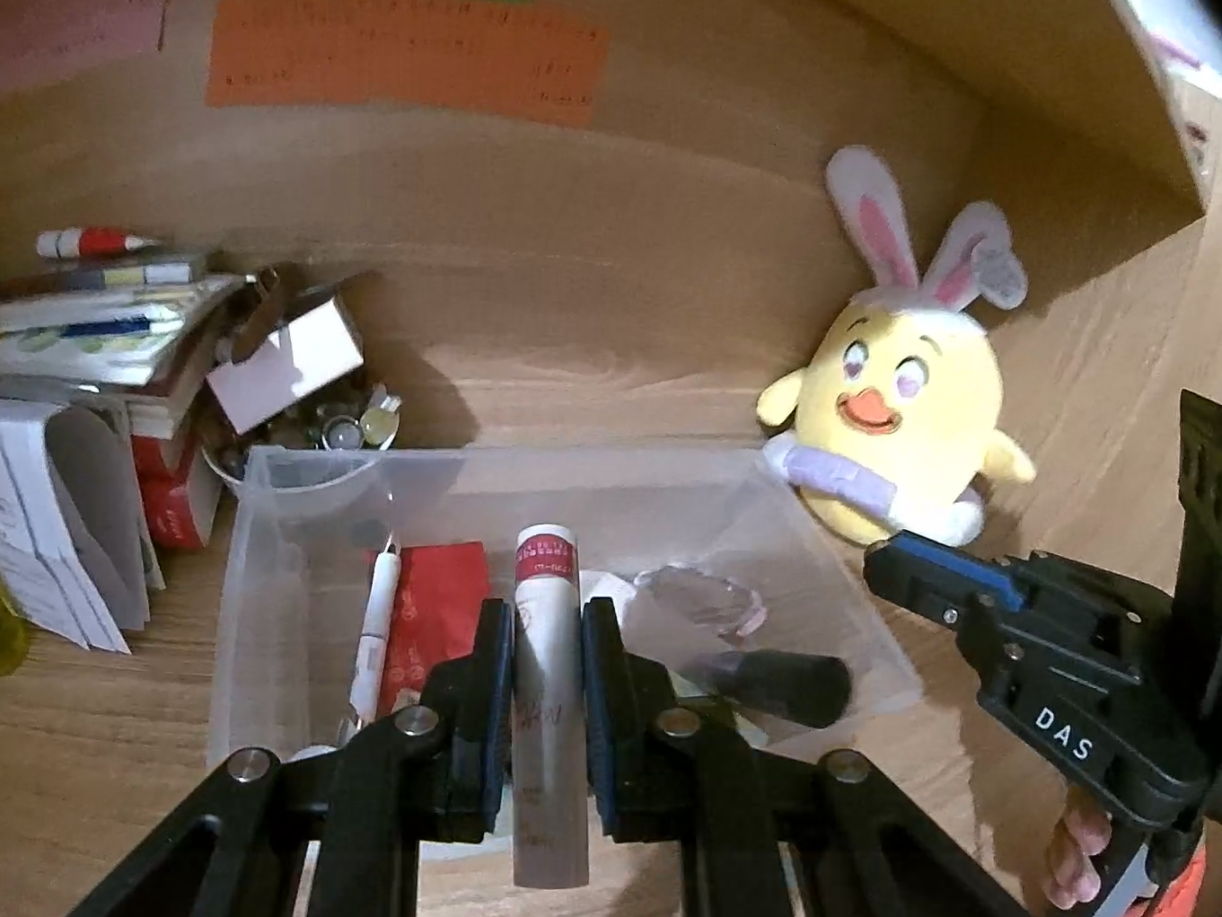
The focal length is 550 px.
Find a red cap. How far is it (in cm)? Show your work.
Pixel: (548, 558)
Edge pixels: (515, 554), (575, 553)
Size in the image = √((575 - 515)² + (554 - 553)²) = 60 px
Physical size ≈ 1.4 cm
Distance from the camera = focal length × physical size / size in the image = 550 × 1.4 / 60 = 12.8 cm
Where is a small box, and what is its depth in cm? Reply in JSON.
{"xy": [287, 366], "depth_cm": 23.0}
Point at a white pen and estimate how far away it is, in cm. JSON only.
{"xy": [377, 624], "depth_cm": 21.1}
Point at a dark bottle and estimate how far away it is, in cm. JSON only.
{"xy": [783, 687], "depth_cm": 16.7}
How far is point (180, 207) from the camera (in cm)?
22.2
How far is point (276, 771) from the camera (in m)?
0.07
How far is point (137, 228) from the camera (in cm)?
21.8
